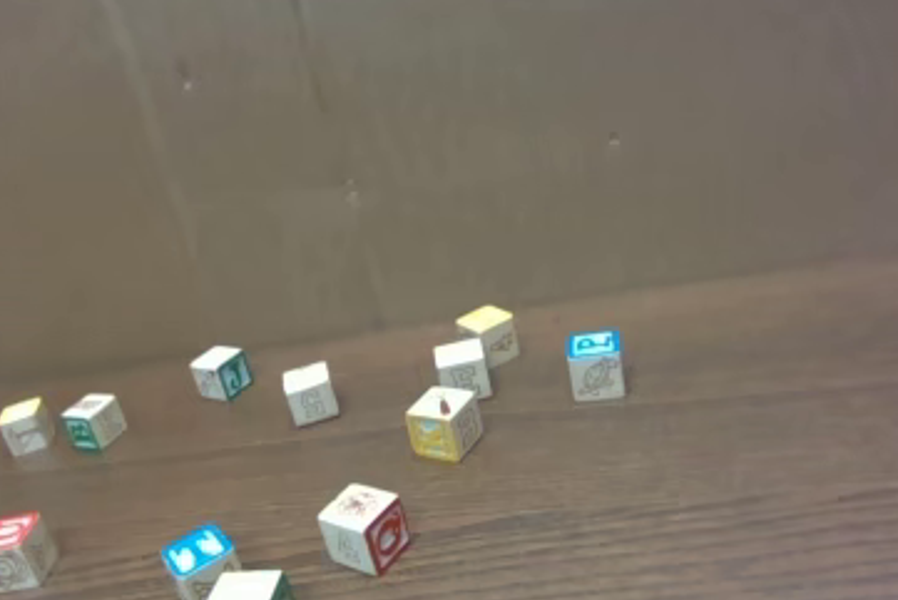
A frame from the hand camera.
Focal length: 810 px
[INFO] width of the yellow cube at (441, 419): 41 millimeters
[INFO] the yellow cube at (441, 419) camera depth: 449 millimeters
